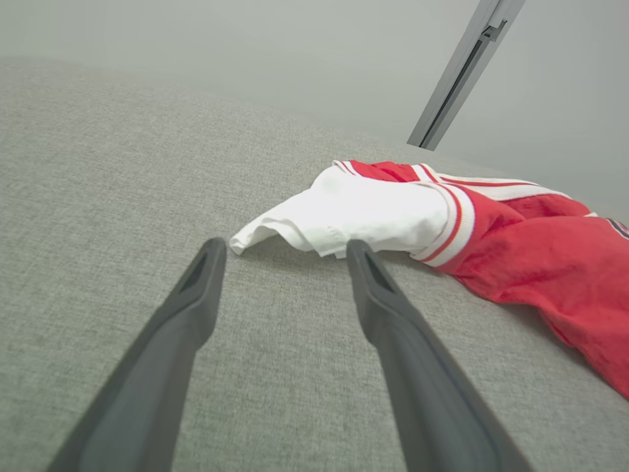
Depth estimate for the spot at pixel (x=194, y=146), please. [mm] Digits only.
247

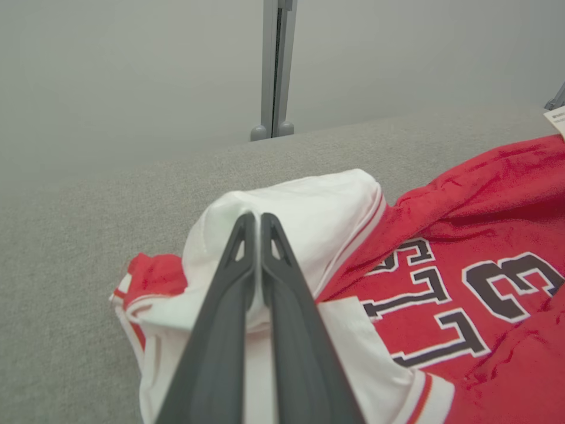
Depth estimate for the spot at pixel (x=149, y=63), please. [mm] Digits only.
497

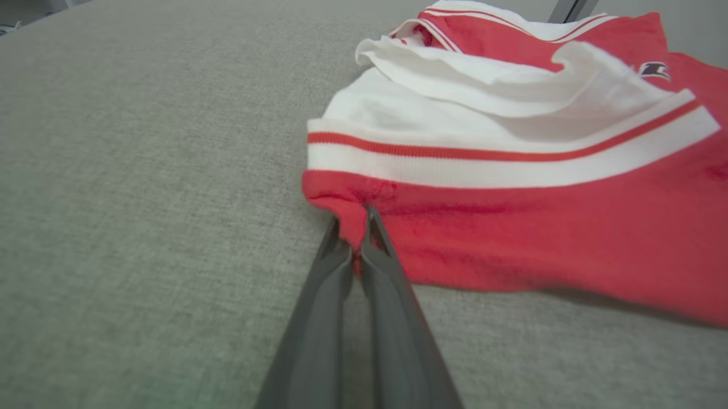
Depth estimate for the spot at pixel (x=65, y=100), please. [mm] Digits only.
131

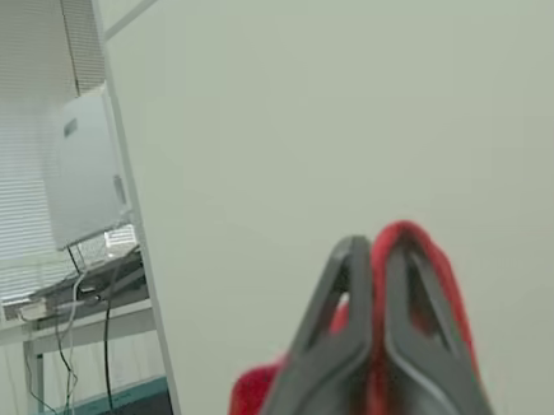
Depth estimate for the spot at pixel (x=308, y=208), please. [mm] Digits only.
906

